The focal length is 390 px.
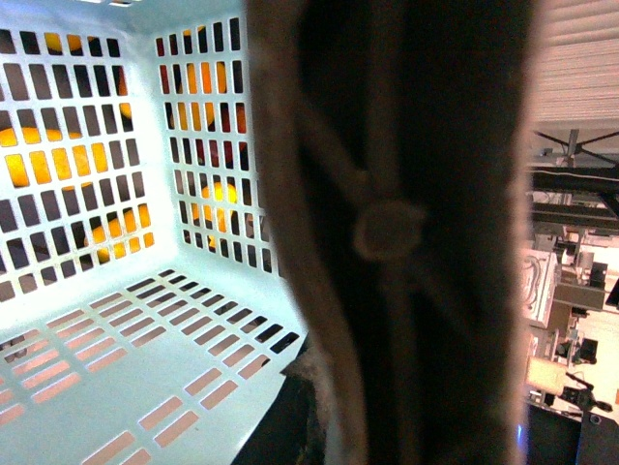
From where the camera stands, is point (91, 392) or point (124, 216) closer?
point (91, 392)

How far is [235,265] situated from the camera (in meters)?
0.327

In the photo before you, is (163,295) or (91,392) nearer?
(91,392)

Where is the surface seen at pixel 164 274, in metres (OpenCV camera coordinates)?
(-0.127, 0.033, 0.340)

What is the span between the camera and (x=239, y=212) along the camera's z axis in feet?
0.990

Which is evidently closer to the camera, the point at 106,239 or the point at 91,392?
the point at 91,392

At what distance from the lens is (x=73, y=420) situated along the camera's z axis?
20.9 cm

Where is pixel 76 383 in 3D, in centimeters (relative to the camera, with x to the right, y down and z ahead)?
(-14.0, 8.8, 23.1)

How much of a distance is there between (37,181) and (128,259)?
9.3cm

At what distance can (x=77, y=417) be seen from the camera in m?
0.210

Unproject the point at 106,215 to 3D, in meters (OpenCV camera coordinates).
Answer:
(-0.161, -0.017, 0.306)

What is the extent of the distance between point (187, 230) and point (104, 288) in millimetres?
82

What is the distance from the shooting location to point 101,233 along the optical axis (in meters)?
0.306

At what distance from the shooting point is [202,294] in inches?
12.40

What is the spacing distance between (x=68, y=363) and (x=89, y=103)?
179 mm

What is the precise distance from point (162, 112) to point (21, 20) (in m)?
0.100

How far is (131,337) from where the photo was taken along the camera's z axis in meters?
0.266

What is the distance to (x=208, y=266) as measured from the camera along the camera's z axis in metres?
0.338

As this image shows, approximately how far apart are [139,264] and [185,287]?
0.165 ft

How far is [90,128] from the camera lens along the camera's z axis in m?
0.293

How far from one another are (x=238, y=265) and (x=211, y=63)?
0.156 meters
